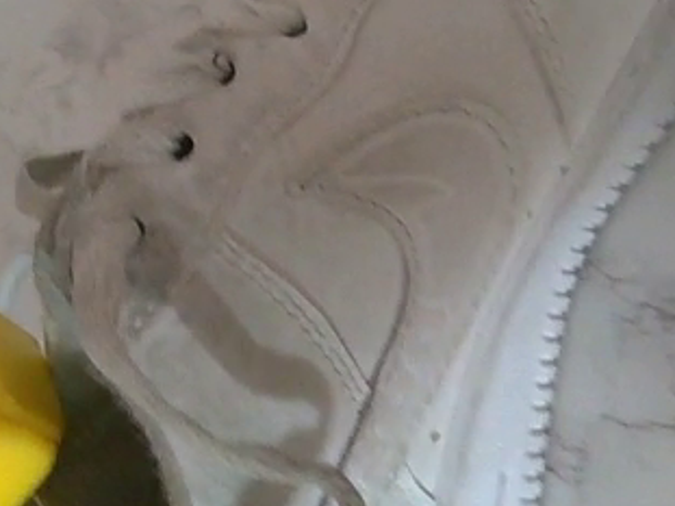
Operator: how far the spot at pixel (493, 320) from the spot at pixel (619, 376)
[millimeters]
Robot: 41
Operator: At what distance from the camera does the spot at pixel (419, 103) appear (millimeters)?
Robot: 128
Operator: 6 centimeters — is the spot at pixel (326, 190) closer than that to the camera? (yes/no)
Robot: no
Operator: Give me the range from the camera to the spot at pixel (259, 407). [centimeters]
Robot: 12.2
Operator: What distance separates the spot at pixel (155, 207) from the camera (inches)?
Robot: 4.8
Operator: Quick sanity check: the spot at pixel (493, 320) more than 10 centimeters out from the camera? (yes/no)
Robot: yes
